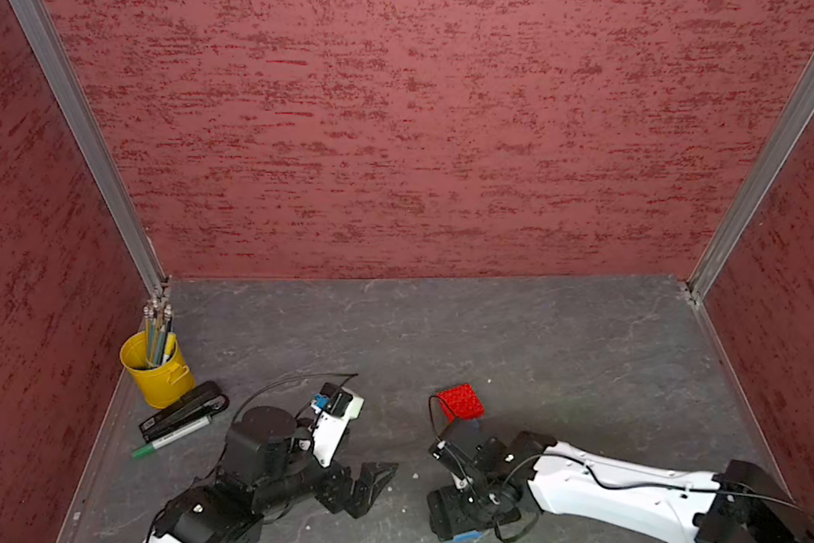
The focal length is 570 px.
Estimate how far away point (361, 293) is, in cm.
122.1
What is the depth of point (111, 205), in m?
1.082
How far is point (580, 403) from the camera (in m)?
1.043
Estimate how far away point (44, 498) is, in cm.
89.7
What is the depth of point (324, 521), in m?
0.904
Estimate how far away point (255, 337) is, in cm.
114.5
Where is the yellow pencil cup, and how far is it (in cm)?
(161, 385), 98.2 cm
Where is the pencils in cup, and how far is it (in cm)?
(160, 336), 95.6 cm
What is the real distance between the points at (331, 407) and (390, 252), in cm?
61.1
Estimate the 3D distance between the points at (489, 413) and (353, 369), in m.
0.274
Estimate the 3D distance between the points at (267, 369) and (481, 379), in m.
0.412
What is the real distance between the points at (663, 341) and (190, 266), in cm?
100.8
